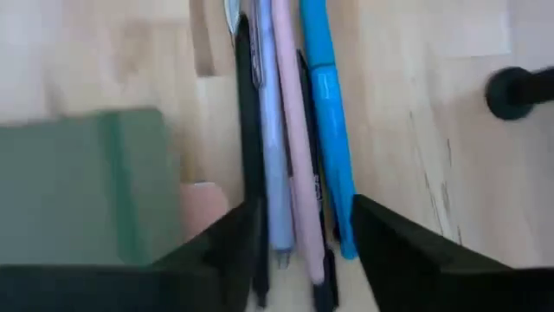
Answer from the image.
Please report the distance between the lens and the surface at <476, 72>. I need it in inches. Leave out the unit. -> 6.1
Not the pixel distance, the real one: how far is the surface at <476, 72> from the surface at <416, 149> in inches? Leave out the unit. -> 2.2
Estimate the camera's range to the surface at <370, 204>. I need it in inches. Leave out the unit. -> 3.8
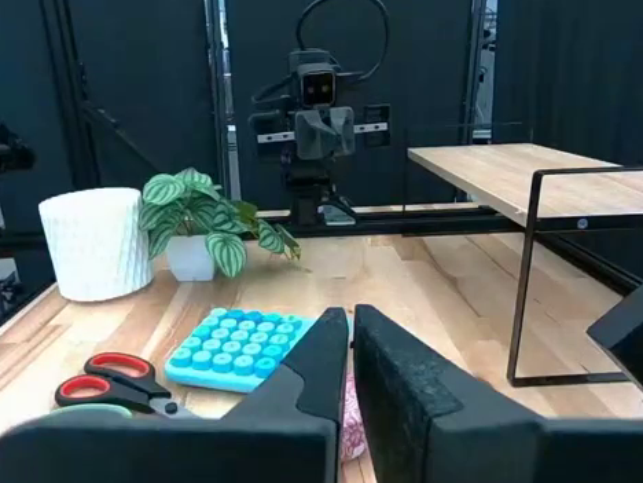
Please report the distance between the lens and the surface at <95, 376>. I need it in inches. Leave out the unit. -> 15.0
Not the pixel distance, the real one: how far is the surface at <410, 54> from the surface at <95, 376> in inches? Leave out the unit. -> 54.4
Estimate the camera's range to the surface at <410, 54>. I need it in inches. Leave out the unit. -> 57.2
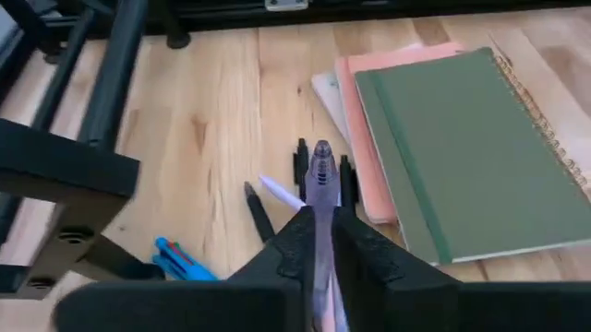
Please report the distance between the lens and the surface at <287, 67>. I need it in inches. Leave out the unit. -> 13.1
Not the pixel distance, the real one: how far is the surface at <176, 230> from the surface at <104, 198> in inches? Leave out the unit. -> 5.4
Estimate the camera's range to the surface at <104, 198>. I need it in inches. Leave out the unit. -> 4.2
